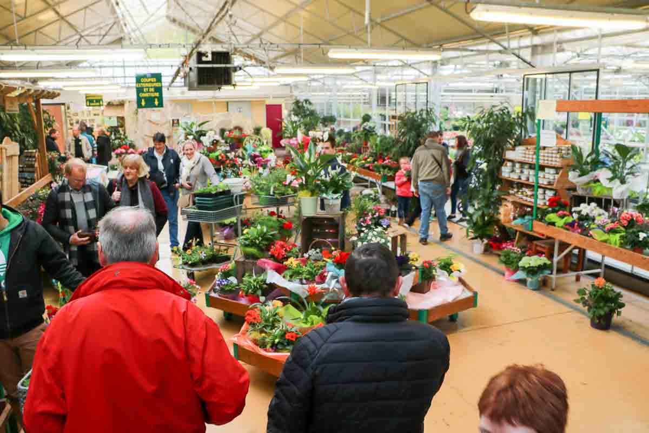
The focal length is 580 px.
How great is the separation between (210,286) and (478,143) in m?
3.89

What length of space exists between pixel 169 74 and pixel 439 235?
58.7 feet

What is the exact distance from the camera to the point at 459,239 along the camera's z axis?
8.41 metres

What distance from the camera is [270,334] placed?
3.99 meters

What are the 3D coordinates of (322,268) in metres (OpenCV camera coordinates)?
(-0.02, 0.45, 5.00)

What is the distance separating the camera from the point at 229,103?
2425 centimetres

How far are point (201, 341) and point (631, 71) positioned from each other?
10757 millimetres

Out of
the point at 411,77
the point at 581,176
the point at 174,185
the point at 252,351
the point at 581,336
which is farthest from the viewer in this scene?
the point at 411,77

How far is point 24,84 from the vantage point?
19.2 feet

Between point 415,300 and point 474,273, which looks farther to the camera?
point 474,273

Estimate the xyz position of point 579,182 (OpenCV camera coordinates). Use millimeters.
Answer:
(2597, -350, 5863)

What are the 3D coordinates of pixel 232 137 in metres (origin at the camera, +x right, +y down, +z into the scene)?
(-1.81, -1.54, 11.30)

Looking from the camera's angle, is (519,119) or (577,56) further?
(577,56)

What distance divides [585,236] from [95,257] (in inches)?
175

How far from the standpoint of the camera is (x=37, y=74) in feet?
36.0

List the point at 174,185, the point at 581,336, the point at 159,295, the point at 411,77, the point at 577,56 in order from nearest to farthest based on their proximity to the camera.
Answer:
the point at 159,295 → the point at 581,336 → the point at 174,185 → the point at 577,56 → the point at 411,77

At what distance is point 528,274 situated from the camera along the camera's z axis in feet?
20.0

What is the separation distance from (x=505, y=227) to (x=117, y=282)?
21.6 feet

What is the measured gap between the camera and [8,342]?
9.74ft

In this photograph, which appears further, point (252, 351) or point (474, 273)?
point (474, 273)

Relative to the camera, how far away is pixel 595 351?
15.1ft

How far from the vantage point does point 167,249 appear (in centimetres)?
788

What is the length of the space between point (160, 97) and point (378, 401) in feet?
37.6
